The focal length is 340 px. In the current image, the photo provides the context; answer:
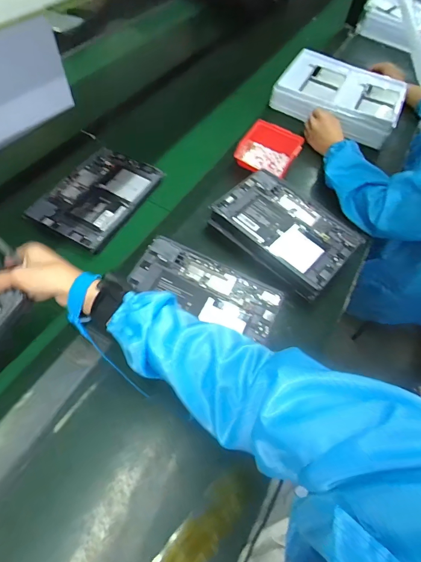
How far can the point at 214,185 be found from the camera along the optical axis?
809 mm

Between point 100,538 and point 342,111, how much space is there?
125.1 cm

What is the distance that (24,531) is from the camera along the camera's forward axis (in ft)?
1.504

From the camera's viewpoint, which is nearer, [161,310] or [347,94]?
[161,310]

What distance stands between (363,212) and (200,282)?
40.9 centimetres

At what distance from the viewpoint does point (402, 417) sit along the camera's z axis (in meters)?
0.255

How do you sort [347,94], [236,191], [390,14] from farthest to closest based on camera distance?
1. [390,14]
2. [347,94]
3. [236,191]

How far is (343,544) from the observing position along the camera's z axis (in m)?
0.222

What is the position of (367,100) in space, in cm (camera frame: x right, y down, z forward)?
(49.2, -56.7, 103.8)

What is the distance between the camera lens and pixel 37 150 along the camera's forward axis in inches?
36.84

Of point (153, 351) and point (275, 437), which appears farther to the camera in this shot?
point (153, 351)

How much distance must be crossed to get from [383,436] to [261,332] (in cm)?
32.0

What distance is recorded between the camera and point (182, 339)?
40.5 cm

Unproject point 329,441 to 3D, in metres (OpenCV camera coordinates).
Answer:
(0.095, 0.129, 0.278)

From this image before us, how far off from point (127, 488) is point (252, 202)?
52.6 centimetres

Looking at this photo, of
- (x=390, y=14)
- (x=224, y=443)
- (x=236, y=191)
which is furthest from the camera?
(x=390, y=14)

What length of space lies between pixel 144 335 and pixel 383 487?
0.267 metres

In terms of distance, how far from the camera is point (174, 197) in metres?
0.739

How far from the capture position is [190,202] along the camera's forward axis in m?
0.732

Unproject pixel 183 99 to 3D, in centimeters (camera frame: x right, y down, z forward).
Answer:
(-8.0, -54.7, 98.6)

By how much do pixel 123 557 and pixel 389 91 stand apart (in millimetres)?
1287

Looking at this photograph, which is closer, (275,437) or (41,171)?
(275,437)

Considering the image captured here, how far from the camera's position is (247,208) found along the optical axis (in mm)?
667
